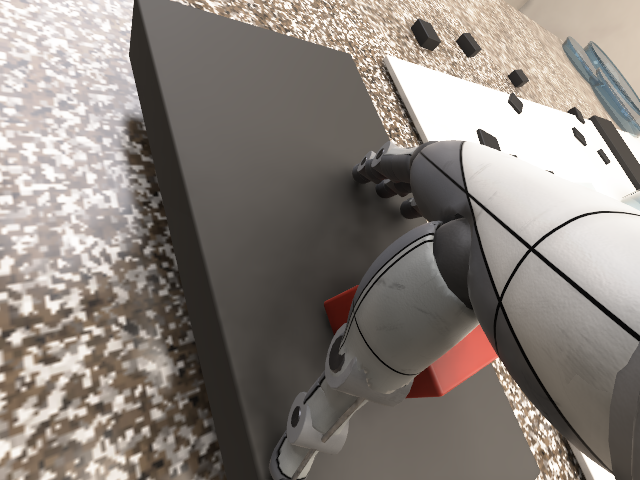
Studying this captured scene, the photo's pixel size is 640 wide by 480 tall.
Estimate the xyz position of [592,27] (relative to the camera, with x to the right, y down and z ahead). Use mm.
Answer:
(1806, -1408, 2197)

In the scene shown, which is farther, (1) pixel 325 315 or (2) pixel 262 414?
(1) pixel 325 315

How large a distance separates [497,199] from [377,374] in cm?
5.9

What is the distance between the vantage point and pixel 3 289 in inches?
6.95

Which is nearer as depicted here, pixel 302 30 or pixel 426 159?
pixel 426 159

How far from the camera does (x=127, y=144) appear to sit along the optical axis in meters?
0.245

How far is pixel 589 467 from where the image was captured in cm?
35.2

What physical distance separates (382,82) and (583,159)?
683 millimetres

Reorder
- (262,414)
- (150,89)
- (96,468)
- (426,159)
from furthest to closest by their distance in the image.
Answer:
(150,89) > (96,468) > (262,414) > (426,159)

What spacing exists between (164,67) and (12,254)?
0.135 metres

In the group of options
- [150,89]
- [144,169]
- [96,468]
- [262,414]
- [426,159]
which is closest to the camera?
[426,159]

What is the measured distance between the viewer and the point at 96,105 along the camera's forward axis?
0.245 m

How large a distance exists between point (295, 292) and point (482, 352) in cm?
9.2

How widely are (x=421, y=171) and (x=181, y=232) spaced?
0.131 m

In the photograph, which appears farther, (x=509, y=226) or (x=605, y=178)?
(x=605, y=178)

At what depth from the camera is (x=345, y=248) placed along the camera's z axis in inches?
8.15

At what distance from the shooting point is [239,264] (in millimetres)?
166

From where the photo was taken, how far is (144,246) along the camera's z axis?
0.222m

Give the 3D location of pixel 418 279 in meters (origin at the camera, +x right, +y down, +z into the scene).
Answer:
(0.025, 0.010, 0.084)

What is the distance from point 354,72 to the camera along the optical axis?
0.981ft

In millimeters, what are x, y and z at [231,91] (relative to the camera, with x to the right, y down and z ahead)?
(-56, -94, 210)

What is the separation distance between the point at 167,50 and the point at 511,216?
211 mm

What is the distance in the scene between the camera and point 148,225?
9.03 inches
